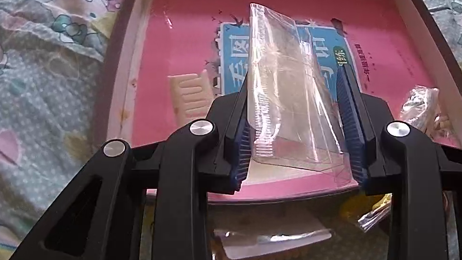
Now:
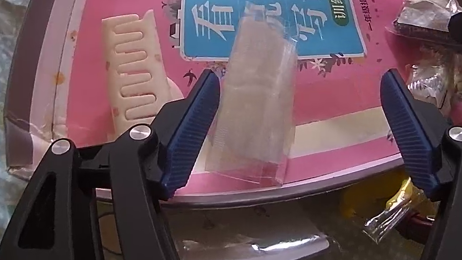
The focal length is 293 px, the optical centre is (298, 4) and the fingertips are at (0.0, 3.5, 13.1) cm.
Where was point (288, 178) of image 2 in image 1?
[301, 189]
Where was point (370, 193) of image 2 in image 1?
[363, 201]
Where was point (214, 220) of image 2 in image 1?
[248, 219]
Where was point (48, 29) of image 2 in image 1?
[116, 77]
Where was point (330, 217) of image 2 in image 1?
[332, 219]
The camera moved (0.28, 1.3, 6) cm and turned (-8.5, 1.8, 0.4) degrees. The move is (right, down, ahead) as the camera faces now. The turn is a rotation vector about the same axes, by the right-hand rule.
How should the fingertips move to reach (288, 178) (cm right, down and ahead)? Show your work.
Same point in image 1: (301, 189)
Lens distortion: too large to triangulate
Estimated depth ≈ 13.1 cm
Right of the camera ≈ -0.5 cm
Down from the camera ≈ 8.9 cm
Offset = (right, down, depth) - fingertips = (-0.5, 8.9, 13.1) - (0.0, 3.5, 13.1) = (-0.5, 5.4, 0.0) cm
Would closing now pinch that exact spot? no
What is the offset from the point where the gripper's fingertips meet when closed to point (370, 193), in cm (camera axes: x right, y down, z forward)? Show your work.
Same point in image 1: (363, 201)
Lens distortion: too large to triangulate
Estimated depth ≈ 11.7 cm
Right of the camera ≈ 3.5 cm
Down from the camera ≈ 9.2 cm
Offset = (right, down, depth) - fingertips = (3.5, 9.2, 11.7) - (0.0, 3.5, 13.1) = (3.5, 5.7, -1.4) cm
Would closing now pinch that exact spot? no
